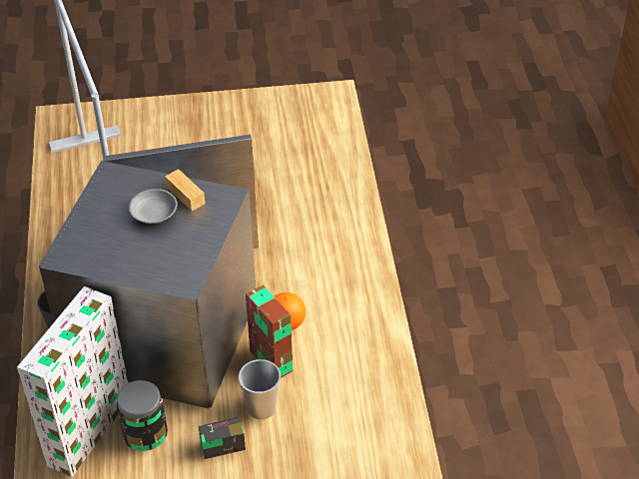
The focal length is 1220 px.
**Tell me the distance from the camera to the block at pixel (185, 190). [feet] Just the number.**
7.2

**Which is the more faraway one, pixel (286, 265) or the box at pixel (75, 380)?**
pixel (286, 265)

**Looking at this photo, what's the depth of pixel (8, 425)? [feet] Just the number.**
10.7

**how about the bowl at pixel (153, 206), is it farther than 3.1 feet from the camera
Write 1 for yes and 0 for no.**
1

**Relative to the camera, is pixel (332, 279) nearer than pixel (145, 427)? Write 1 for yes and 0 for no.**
0

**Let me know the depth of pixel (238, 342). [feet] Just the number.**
7.8

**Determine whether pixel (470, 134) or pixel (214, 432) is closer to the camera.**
pixel (214, 432)

